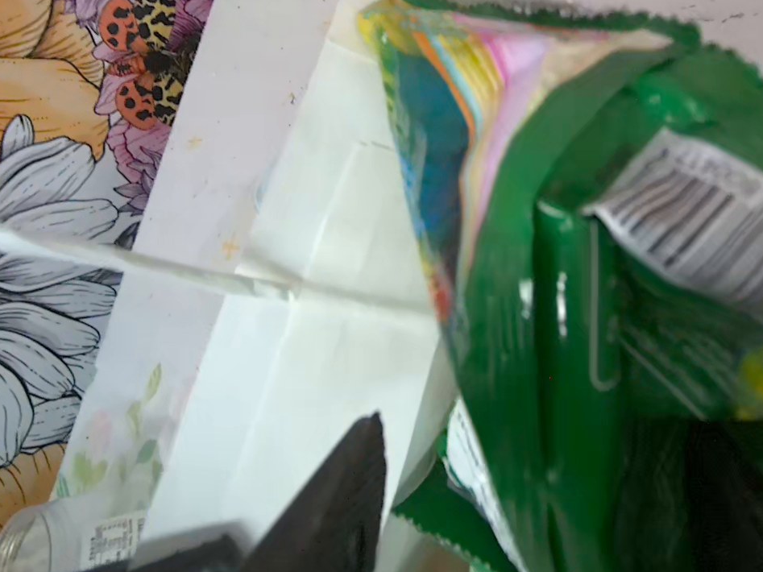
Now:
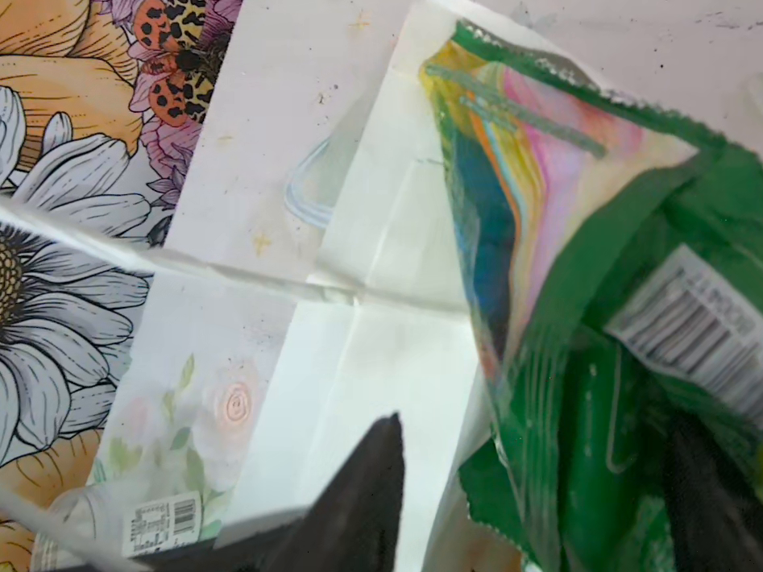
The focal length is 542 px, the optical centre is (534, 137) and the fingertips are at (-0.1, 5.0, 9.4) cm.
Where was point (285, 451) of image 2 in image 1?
[209, 464]
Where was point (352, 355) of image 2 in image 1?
[287, 356]
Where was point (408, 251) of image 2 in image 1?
[352, 242]
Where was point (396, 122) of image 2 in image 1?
[336, 98]
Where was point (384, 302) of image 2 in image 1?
[324, 297]
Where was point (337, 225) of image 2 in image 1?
[271, 211]
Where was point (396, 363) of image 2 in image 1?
[337, 365]
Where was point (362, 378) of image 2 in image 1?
[298, 382]
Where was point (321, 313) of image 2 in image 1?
[251, 309]
